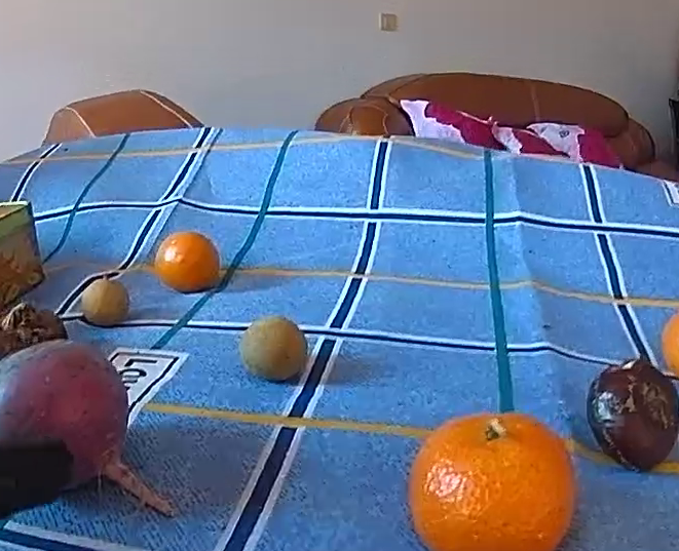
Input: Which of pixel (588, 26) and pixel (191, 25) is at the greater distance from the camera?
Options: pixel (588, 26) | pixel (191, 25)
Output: pixel (588, 26)
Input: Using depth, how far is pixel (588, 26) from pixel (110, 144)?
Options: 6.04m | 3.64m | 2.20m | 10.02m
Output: 3.64m
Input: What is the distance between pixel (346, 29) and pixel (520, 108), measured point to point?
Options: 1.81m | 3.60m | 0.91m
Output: 0.91m
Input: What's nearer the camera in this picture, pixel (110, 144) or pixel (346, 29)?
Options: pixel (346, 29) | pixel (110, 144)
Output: pixel (110, 144)
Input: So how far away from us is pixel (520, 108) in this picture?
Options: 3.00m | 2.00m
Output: 3.00m
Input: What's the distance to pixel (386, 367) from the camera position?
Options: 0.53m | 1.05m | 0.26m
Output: 0.26m
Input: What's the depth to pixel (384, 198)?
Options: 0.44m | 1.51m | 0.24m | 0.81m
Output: 0.44m
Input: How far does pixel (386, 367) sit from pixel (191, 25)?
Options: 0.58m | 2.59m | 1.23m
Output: 2.59m
